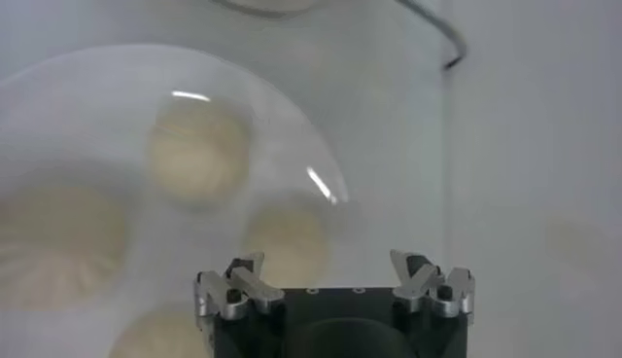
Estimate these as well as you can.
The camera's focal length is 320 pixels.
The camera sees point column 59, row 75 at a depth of 214 mm.
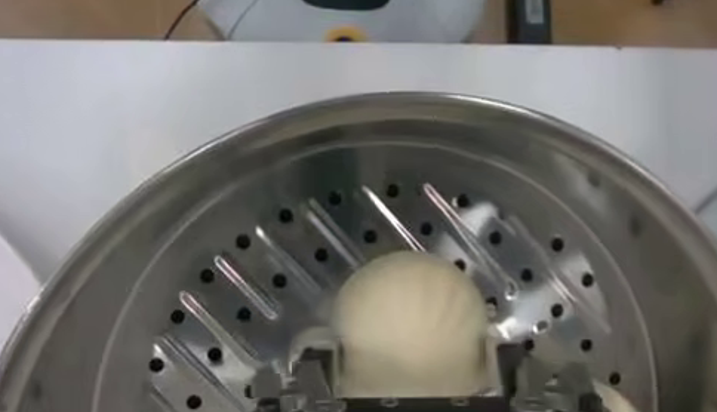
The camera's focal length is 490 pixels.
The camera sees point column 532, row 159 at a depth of 223 mm.
